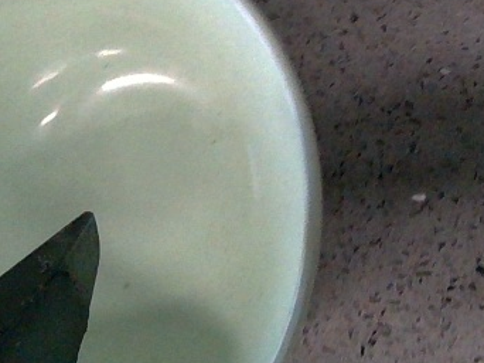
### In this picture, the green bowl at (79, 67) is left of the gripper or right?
left

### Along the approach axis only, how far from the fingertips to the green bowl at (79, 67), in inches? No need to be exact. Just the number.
3

